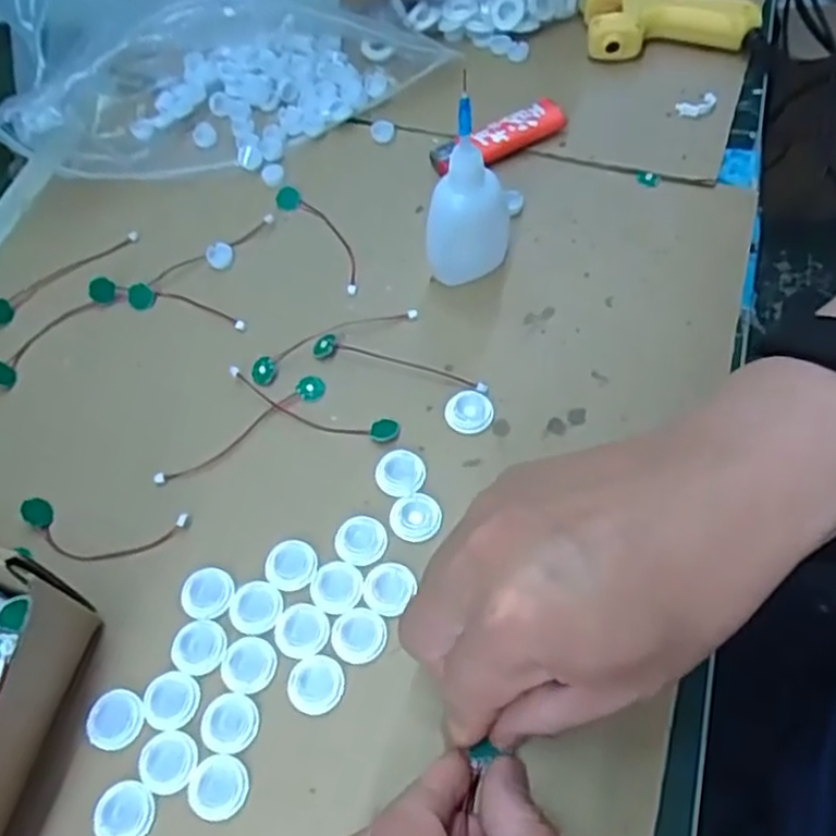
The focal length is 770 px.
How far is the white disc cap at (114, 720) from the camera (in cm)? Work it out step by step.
Edges: (115, 689), (115, 751)
Actual size ≈ 2.5 cm
Size in the image = 751 - 689 = 62 px
Distance = focal length * actual size / size in the image = 770 * 2.5 / 62 = 31.0 cm
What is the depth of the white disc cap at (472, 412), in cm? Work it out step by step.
Edges: (443, 412), (494, 412)
Actual size ≈ 2.4 cm
Size in the image = 494 - 443 = 51 px
Distance = focal length * actual size / size in the image = 770 * 2.4 / 51 = 36.2 cm
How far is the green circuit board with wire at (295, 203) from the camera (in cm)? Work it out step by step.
Edges: (278, 190), (357, 288)
Actual size ≈ 7.2 cm
Size in the image = sqrt((357 - 278)^2 + (288 - 190)^2) = 126 px
Distance = focal length * actual size / size in the image = 770 * 7.2 / 126 = 44.0 cm
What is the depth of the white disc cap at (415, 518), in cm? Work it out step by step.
Edges: (389, 518), (442, 518)
Actual size ≈ 2.4 cm
Size in the image = 442 - 389 = 53 px
Distance = focal length * actual size / size in the image = 770 * 2.4 / 53 = 34.9 cm
